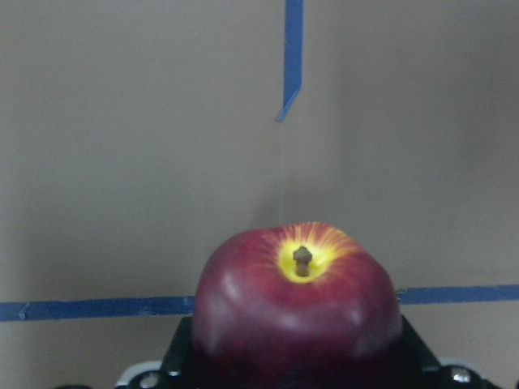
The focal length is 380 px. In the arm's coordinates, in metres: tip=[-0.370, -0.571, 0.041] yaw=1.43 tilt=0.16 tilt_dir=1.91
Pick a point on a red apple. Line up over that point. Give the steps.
Red apple: pixel (312, 320)
Where the gripper would land: (290, 330)
Gap right in the picture ≈ 0.006 m
Gap up in the picture ≈ 0.009 m
Picture right, in the arm's axes = (cos(yaw), sin(yaw)) = (cos(1.43), sin(1.43)) = (0.140, 0.990)
Picture up, in the arm's axes = (-sin(yaw), cos(yaw)) = (-0.990, 0.140)
Move = gap right × picture right + gap up × picture up = 0.006 × (0.140, 0.990) + 0.009 × (-0.990, 0.140) = (-0.008, 0.007) m
Goal = tip + move = (-0.370, -0.571) + (-0.008, 0.007) = (-0.378, -0.564) m
Length of the move = √((-0.008)² + 0.007²) = 0.011 m
Lined up already (within 0.02 m)? 0.011 < 0.02, so yes
